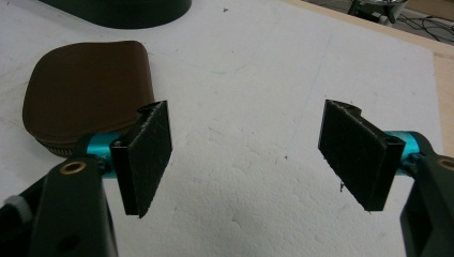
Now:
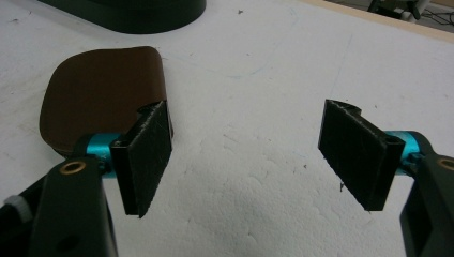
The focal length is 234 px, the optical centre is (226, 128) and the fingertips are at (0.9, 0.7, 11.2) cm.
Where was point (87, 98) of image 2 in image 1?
[72, 91]
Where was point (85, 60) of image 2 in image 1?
[68, 53]
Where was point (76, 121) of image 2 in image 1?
[61, 113]
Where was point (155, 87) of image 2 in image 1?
[142, 81]
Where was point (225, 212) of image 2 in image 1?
[210, 200]
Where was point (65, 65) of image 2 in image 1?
[48, 58]
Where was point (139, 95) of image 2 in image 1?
[127, 90]
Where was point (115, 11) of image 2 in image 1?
[99, 4]
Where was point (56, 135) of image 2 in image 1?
[40, 126]
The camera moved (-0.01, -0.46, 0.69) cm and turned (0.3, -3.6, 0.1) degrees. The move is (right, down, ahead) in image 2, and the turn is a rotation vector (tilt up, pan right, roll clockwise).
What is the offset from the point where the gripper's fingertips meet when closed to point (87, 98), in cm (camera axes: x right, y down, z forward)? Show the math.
Same point in image 1: (72, 91)
Lens distortion: small
With the camera's turn undone = (72, 91) rotated by (-0.3, 3.6, -0.1) degrees = (92, 94)
Disparity in x = 92 - 87 = 5 px, too small to triangulate
Depth by eye: about 16.7 cm
Right of the camera: about -10.1 cm
Down from the camera: about -2.1 cm
Offset = (right, down, depth) - fingertips = (-10.1, -2.1, 16.7) - (0.9, 0.7, 11.2) = (-11.0, -2.8, 5.5) cm
Between the fingers? no
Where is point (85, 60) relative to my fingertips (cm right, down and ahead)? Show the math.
Same point in image 1: (68, 53)
Lens distortion: small
With the camera's turn undone = (68, 53) rotated by (-0.3, 3.6, -0.1) degrees = (89, 57)
Disparity in x = 89 - 85 = 4 px, too small to triangulate
Depth by eye: about 19.3 cm
Right of the camera: about -11.8 cm
Down from the camera: about -5.7 cm
Offset = (right, down, depth) - fingertips = (-11.8, -5.7, 19.3) - (0.9, 0.7, 11.2) = (-12.7, -6.4, 8.1) cm
Between the fingers? no
